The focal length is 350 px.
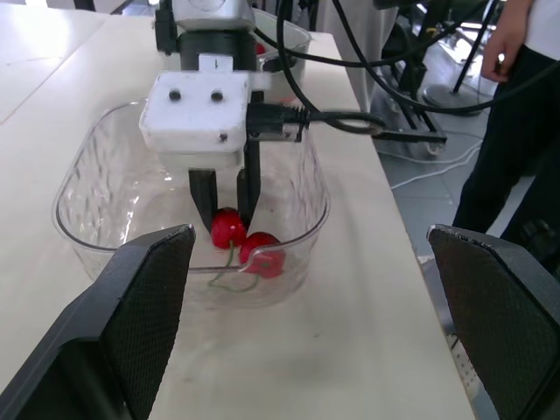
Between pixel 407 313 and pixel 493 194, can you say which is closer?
pixel 407 313

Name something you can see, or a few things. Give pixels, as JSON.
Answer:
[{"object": "clear bowl", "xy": [88, 187]}]

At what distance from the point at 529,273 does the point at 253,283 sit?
175 mm

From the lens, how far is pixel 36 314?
0.684ft

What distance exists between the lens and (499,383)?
0.070 metres

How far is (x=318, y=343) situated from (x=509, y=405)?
155 mm

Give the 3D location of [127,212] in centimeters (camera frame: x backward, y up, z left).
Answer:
(-27.3, -0.2, 12.2)

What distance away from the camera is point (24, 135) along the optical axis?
13.25 inches

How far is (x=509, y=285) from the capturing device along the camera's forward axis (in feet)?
0.219

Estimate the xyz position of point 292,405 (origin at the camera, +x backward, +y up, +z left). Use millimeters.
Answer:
(-187, -108, -7)

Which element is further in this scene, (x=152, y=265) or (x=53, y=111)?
(x=53, y=111)

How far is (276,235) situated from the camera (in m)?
0.269

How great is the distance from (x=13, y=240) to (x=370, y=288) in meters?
0.258

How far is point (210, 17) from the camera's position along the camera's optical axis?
0.188 metres

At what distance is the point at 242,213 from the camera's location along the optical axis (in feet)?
0.811

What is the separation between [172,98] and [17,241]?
0.178 meters

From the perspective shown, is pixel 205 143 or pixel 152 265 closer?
pixel 152 265

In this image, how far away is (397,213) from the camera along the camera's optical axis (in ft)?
1.008
